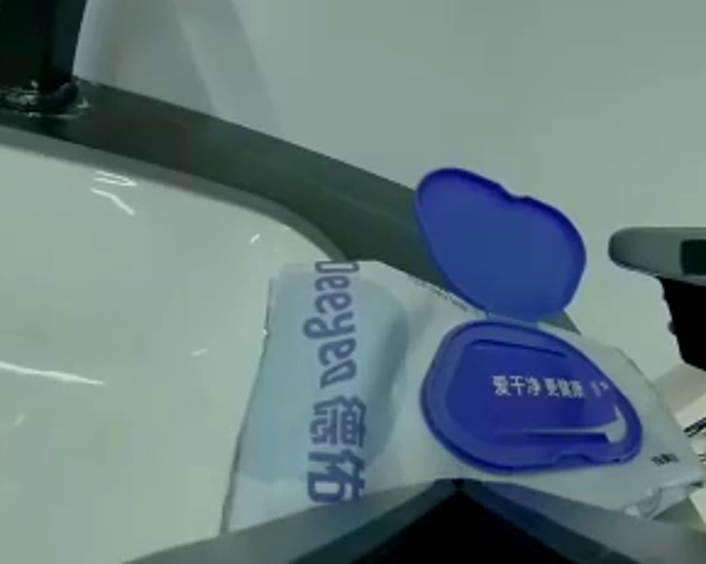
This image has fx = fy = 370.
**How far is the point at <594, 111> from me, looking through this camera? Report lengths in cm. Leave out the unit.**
28.1

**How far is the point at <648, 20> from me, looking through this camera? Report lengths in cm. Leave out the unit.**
22.3

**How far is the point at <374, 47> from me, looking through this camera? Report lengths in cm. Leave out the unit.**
24.9

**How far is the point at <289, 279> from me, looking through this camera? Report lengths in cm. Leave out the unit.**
14.6

